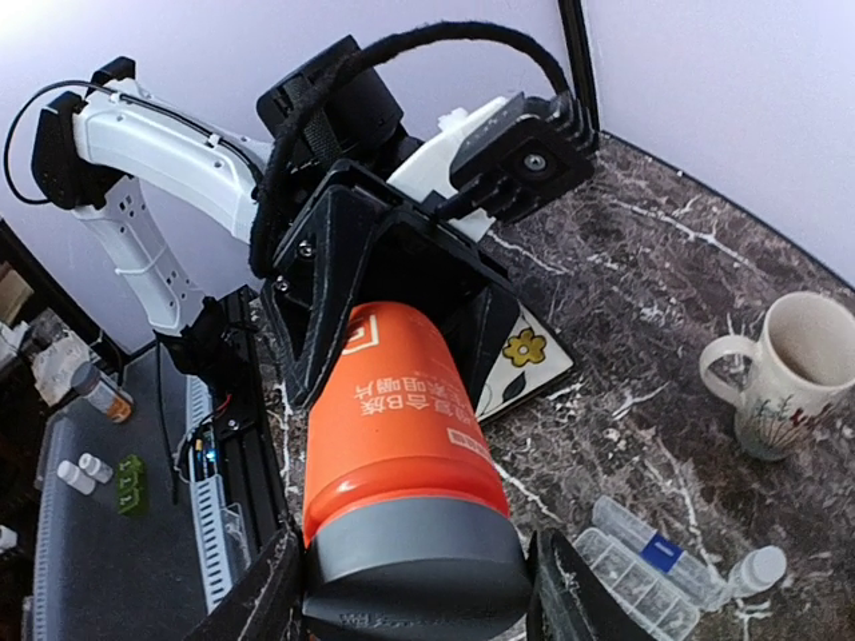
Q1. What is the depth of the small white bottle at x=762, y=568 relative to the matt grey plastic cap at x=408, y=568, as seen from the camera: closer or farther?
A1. farther

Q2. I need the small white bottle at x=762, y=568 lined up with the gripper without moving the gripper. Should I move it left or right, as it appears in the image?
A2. left

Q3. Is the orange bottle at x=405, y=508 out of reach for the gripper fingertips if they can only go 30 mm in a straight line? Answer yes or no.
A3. no

